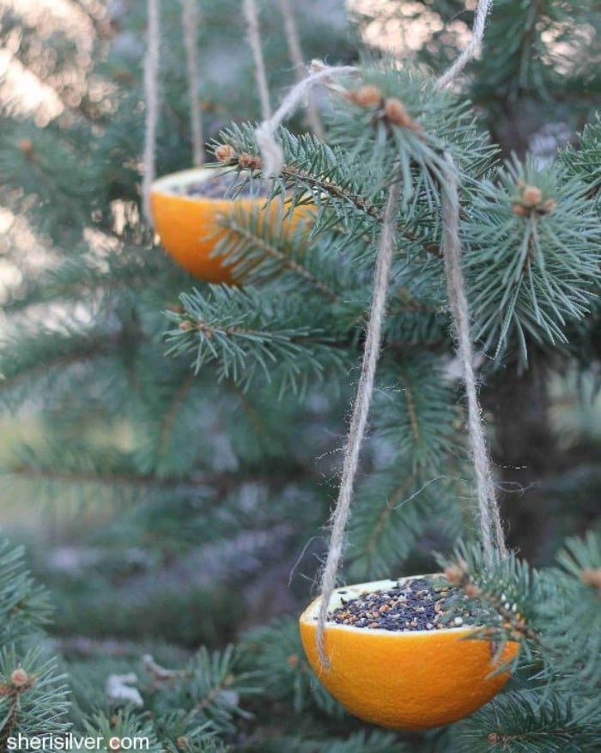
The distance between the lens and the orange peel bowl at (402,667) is 455 mm.
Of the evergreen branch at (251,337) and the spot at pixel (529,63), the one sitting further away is the spot at pixel (529,63).
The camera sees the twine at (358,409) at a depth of 475 mm.
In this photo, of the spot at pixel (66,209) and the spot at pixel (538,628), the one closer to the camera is the spot at pixel (538,628).
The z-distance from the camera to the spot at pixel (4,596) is 556 mm.
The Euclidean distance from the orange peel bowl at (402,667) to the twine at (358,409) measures 94 mm.
